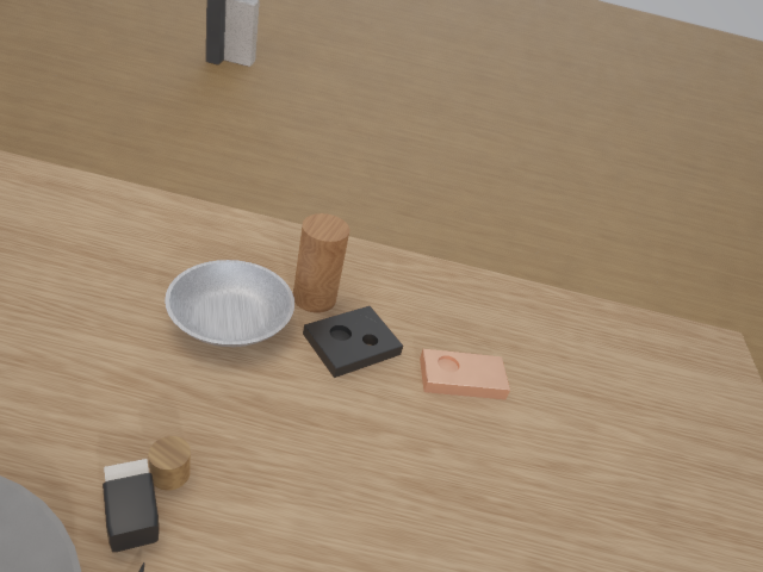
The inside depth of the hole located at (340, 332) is 0.005 m.
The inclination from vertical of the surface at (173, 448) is 90°.
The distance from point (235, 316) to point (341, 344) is 0.085 m.
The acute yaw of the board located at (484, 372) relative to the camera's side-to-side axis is 3°.
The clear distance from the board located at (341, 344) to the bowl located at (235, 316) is 0.013 m.
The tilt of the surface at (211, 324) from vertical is 90°.
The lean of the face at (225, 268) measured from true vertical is 36°.
